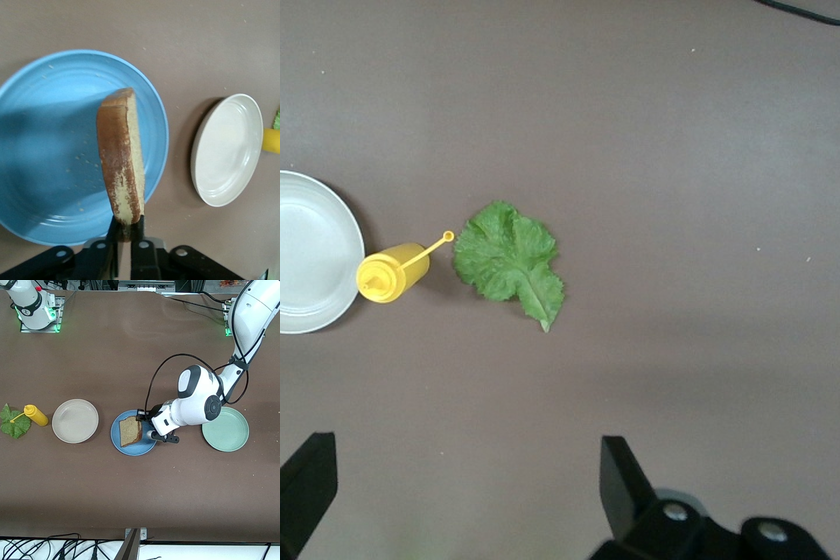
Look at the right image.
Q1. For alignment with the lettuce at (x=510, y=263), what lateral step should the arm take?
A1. I'd say 2.4cm to the right.

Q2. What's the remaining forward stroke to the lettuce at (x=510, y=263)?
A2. 39.4cm or so.

